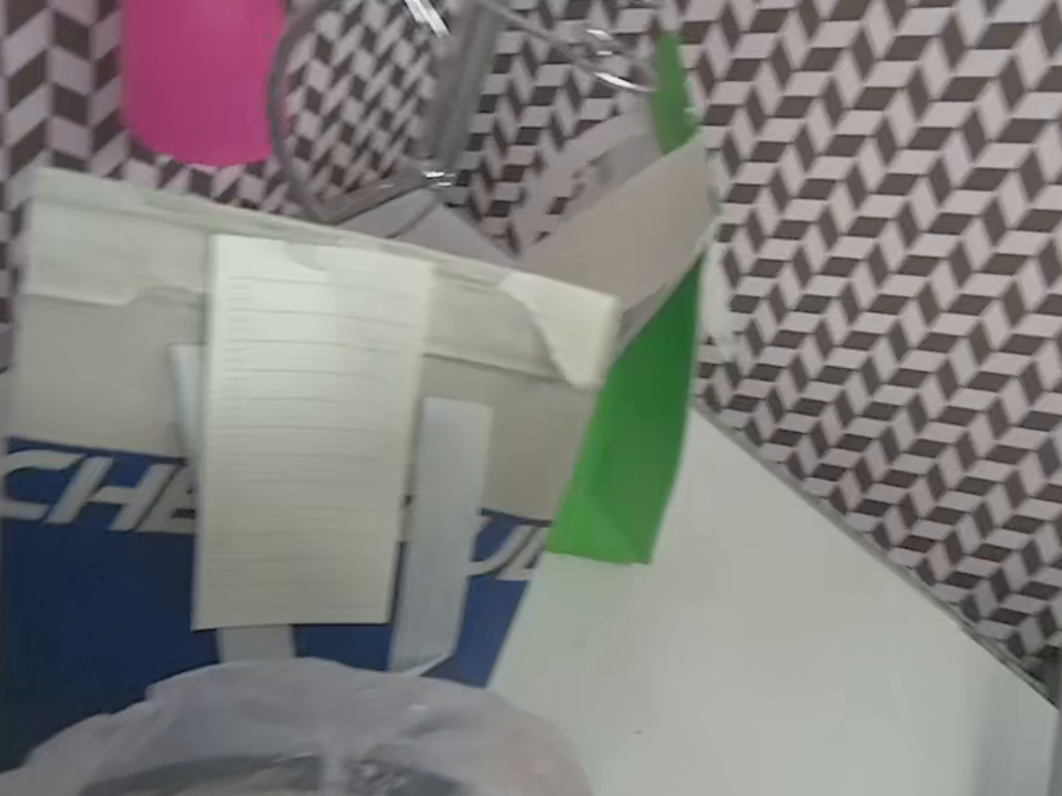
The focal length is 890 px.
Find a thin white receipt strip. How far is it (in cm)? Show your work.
Pixel: (314, 322)
Endpoints: (299, 622), (323, 246)
Size in the image = sqrt((323 - 299)^2 + (622 - 246)^2) = 377 px
Real size ≈ 13.1 cm
Depth = focal length * real size / size in the image = 890 * 13.1 / 377 = 30.9 cm
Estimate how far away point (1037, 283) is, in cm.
67.4
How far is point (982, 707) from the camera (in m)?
0.693
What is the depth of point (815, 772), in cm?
58.4
